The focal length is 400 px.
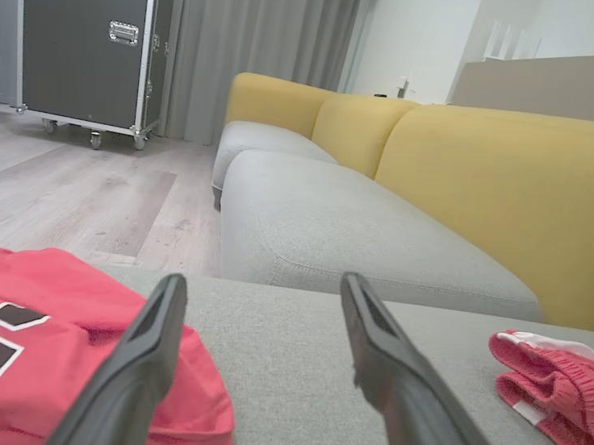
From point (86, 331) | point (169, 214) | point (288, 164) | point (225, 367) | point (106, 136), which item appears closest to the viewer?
point (86, 331)

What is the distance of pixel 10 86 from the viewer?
2.98m

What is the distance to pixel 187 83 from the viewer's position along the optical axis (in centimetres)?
335.0

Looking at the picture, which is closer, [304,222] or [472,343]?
[472,343]

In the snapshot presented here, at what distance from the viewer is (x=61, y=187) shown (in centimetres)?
160.1

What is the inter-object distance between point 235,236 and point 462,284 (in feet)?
1.52

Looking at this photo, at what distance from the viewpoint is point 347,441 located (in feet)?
0.77

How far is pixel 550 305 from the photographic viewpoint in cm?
78.8

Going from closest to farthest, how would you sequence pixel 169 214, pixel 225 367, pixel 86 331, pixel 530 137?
pixel 86 331
pixel 225 367
pixel 530 137
pixel 169 214

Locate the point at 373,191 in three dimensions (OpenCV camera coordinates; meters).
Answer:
(0.225, -0.090, 1.217)

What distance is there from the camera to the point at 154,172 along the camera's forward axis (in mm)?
2190

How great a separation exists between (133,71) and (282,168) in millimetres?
1574

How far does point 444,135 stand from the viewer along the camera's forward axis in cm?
131.2

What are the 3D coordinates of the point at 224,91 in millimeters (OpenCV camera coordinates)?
(-620, -1117, 3427)

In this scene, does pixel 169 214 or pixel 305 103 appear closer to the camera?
pixel 169 214

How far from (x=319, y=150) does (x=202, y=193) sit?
0.64 metres

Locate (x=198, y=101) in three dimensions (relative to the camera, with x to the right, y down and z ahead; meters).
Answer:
(-0.847, -1.037, 3.406)

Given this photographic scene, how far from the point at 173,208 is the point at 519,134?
4.244ft

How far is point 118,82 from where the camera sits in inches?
89.68

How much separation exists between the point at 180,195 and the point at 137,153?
2.732 ft

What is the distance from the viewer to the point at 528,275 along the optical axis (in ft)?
2.80

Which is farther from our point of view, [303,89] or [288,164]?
[303,89]

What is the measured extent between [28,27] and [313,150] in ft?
5.61
